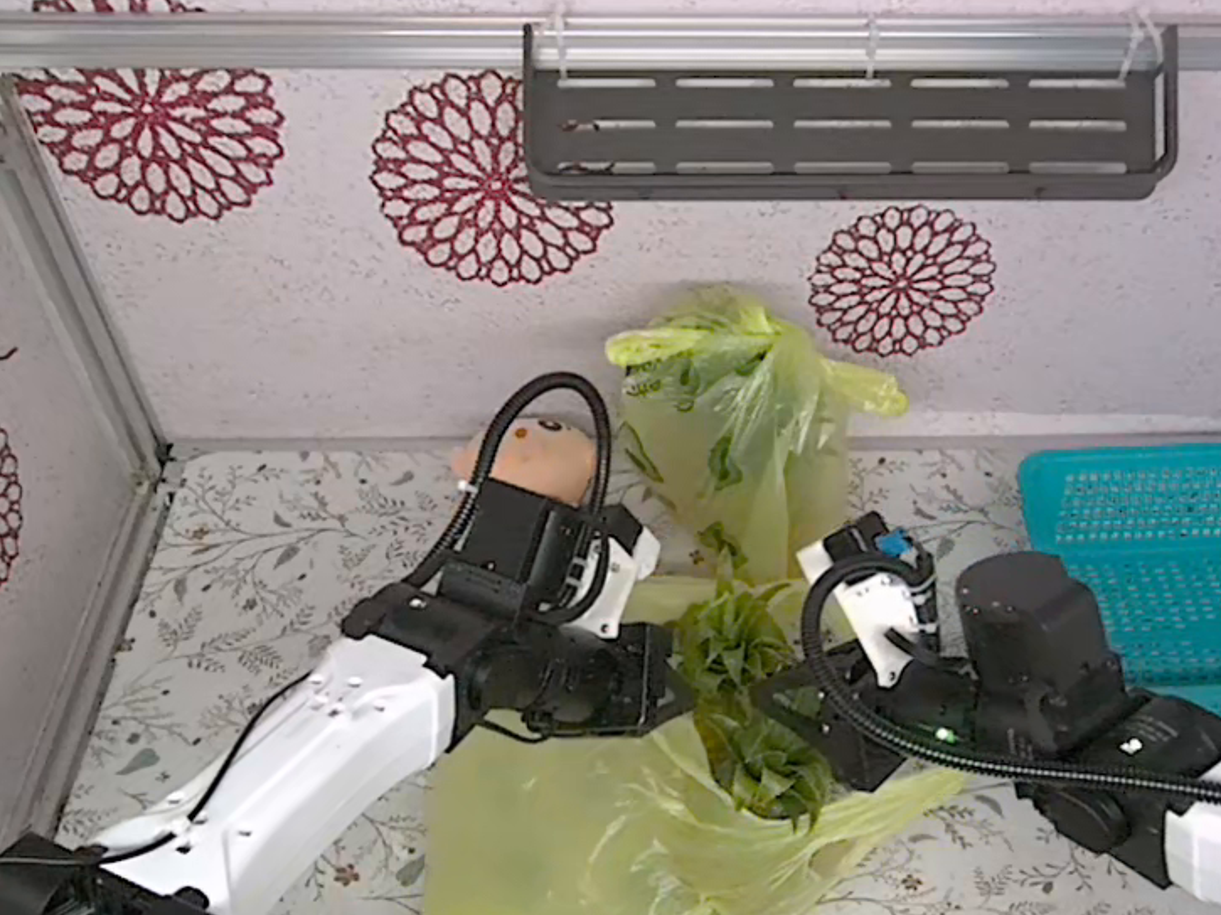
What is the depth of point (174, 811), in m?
0.502
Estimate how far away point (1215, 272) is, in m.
1.144
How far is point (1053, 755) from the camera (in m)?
0.615
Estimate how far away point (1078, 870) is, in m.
0.958
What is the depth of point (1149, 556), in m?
1.146
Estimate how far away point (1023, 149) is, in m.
0.956
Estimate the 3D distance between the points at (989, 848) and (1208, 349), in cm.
55.8
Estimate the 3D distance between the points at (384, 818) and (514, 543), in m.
0.395
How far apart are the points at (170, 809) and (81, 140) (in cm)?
74.4
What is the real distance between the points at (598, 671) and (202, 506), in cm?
60.8
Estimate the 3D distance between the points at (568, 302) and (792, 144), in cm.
29.5
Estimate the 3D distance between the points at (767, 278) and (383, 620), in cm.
63.2
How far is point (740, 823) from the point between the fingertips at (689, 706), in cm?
9.9
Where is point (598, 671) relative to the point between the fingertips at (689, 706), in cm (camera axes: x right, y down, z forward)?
-5.5, -3.2, -9.9
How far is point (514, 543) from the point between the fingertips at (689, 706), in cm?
22.4
